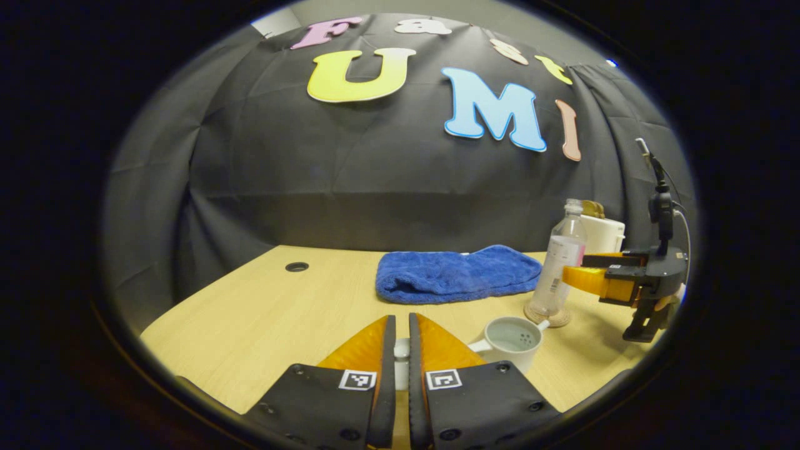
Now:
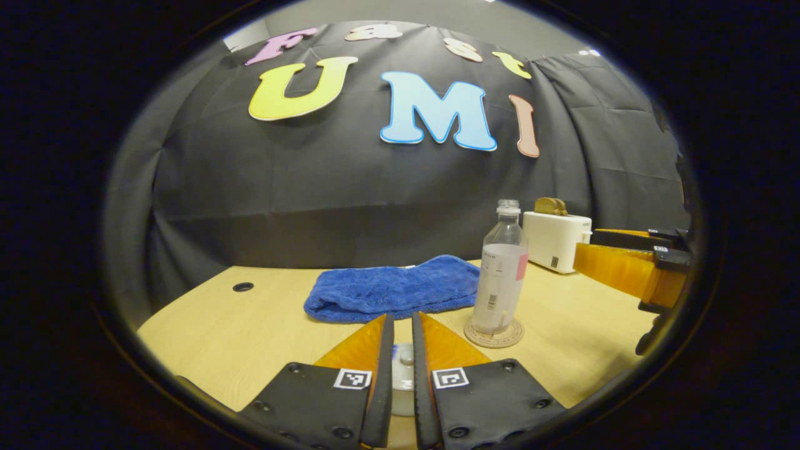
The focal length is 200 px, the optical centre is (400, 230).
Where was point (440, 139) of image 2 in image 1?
[498, 136]
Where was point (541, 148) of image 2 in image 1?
[582, 153]
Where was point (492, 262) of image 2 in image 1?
[560, 249]
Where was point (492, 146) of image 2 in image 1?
[543, 147]
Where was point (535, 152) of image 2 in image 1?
[577, 156]
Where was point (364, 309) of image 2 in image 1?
[437, 290]
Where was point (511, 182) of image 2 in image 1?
[556, 183]
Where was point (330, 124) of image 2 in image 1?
[394, 112]
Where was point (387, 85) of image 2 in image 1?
[447, 80]
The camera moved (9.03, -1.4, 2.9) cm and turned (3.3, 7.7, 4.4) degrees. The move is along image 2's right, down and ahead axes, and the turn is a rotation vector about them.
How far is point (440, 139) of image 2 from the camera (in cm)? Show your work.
Same point in image 1: (498, 136)
Lens distortion: too large to triangulate
Estimated depth ≈ 53.1 cm
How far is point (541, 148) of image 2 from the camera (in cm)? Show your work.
Same point in image 1: (582, 153)
Lens distortion: too large to triangulate
Estimated depth ≈ 58.5 cm
